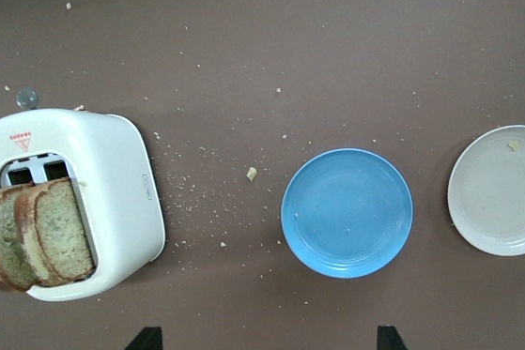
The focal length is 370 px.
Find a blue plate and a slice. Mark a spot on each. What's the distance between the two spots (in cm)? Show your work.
Blue plate: at (346, 210), depth ≈ 56.2 cm
Slice: at (54, 241), depth ≈ 36.6 cm
Difference across the image ≈ 32.5 cm
Depth difference = 56.2 - 36.6 = 19.6 cm
Straight-line distance = √(difference across the image² + depth difference²) = √(32.5² + 19.6²) = 38.0 cm
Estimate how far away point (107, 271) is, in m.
0.418
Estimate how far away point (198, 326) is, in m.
0.595
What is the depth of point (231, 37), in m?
0.534
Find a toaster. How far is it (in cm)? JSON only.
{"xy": [45, 144], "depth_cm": 39.6}
